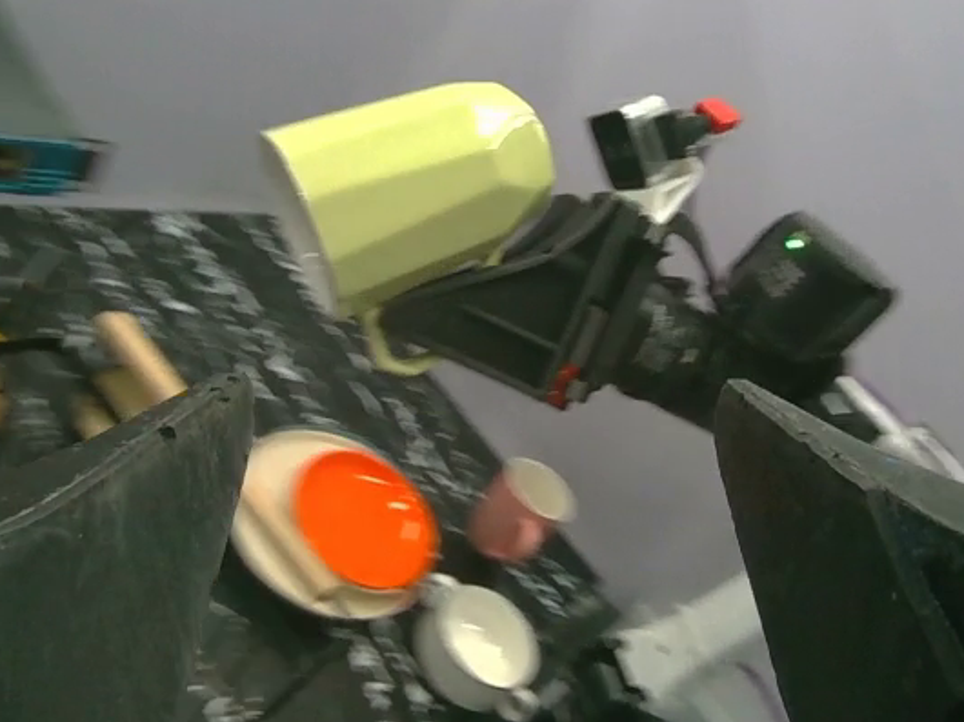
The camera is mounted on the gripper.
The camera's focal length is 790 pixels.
Query: Sweeping your gaze down the frame from its upper edge, which would you notice first, the pink mug or the white cup?
Result: the pink mug
Query: If the picture were mirrored top-to-bottom, would the white cup then sit nearer the bottom edge than the pink mug?
Result: no
